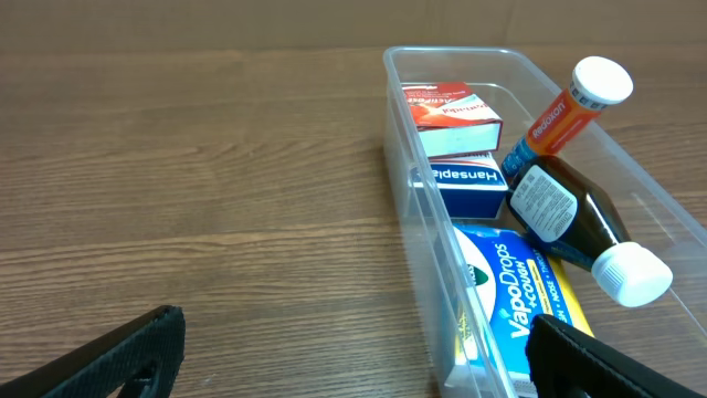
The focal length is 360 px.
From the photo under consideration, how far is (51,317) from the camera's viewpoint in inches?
9.07

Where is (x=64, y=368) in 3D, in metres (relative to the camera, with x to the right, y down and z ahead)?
(-0.050, 0.029, 0.061)

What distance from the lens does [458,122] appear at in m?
0.282

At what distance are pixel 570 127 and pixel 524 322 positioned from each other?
0.132 metres

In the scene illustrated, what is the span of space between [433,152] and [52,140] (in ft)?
1.251

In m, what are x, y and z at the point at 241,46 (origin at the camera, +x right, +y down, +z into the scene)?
(-0.174, -0.233, 0.543)

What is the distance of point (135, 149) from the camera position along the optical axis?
1.175ft

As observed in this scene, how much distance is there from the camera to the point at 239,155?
0.361m

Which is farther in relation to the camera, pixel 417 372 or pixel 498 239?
pixel 498 239

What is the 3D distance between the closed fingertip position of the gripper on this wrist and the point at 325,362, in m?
0.141

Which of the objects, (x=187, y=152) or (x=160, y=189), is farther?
(x=187, y=152)

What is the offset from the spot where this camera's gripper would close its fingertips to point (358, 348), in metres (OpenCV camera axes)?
(0.003, 0.060, 0.131)

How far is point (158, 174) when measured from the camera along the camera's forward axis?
33.4 centimetres

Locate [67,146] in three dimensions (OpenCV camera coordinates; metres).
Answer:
(-0.290, -0.054, 0.357)

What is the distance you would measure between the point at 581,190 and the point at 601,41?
581 mm

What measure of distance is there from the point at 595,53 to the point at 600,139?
0.487 meters

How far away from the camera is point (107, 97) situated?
42.8 centimetres

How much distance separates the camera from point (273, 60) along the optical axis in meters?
0.521

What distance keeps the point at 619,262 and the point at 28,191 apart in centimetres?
44.5

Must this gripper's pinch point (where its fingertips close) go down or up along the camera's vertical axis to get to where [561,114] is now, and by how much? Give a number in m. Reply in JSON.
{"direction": "up", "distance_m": 0.091}

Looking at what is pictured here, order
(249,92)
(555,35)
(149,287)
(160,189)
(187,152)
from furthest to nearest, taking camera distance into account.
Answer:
(555,35) > (249,92) > (187,152) > (160,189) > (149,287)

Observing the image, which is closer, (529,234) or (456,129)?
(529,234)

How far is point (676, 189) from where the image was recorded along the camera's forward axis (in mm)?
356

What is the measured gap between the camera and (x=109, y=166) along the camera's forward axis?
0.339 metres

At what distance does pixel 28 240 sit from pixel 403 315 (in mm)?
290

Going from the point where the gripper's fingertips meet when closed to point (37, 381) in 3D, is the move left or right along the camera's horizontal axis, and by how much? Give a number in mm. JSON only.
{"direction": "left", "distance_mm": 50}

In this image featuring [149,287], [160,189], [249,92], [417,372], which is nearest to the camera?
[417,372]
